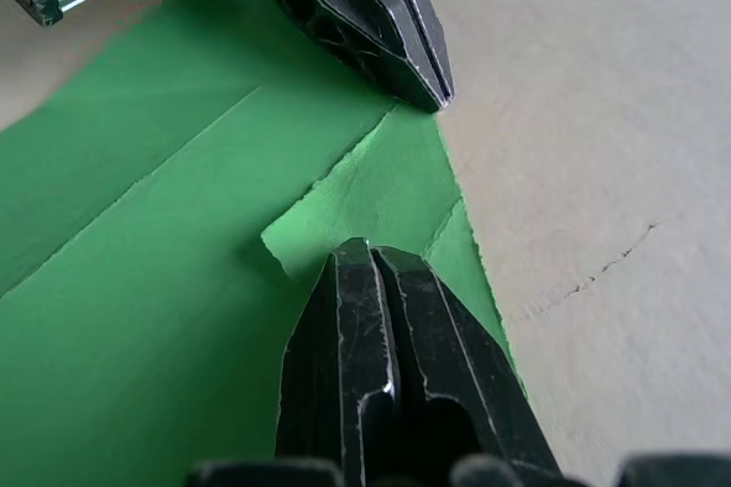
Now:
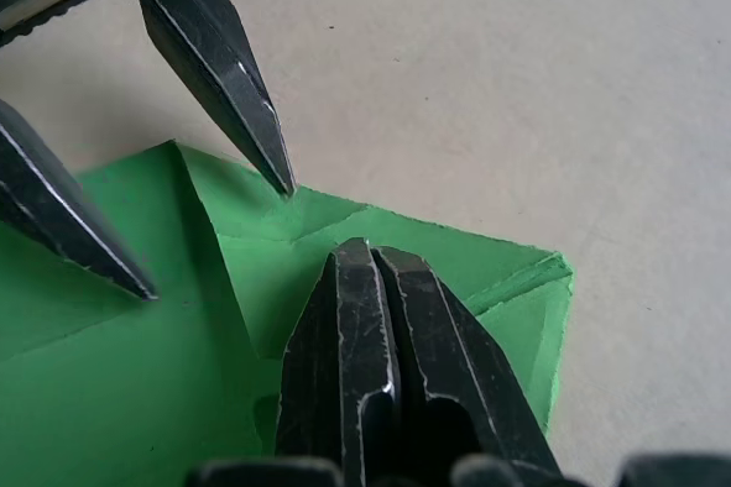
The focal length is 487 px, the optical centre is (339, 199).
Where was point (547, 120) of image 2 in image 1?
[475, 24]
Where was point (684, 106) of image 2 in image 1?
[587, 22]
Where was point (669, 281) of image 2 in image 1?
[561, 142]
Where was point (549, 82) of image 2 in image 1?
out of view
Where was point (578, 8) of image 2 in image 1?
out of view
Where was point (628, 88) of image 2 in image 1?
[544, 5]
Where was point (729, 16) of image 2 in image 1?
out of view
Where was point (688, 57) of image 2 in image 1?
out of view
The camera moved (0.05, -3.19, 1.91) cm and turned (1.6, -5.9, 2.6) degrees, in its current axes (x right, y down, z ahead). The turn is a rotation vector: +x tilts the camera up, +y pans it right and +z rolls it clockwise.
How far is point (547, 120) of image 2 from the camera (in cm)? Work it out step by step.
Same point in image 1: (475, 24)
Lens distortion: small
Without the rotation = (475, 24) rotated by (-1.6, 5.9, -2.6) degrees = (521, 26)
Disparity in y = 26 - 120 = -94 px
Pixels from centre = 26 - 199 = -173 px
Depth = (focal length * move down - pixels from centre * move ahead) / disparity = (487 * (-3.19) - (-173) * 1.91) / (-94) = (-1553.53 - (-330.43)) / (-94) = -1223.1 / (-94) = 13.0 cm
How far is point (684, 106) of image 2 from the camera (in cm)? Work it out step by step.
Same point in image 1: (587, 22)
Lens distortion: small
Without the rotation = (587, 22) rotated by (-1.6, 5.9, -2.6) degrees = (642, 14)
Disparity in y = 14 - 106 = -92 px
Pixels from centre = 14 - 199 = -185 px
Depth = (focal length * move down - pixels from centre * move ahead) / disparity = (487 * (-3.19) - (-185) * 1.91) / (-92) = (-1553.53 - (-353.35)) / (-92) = -1200.18 / (-92) = 13.0 cm
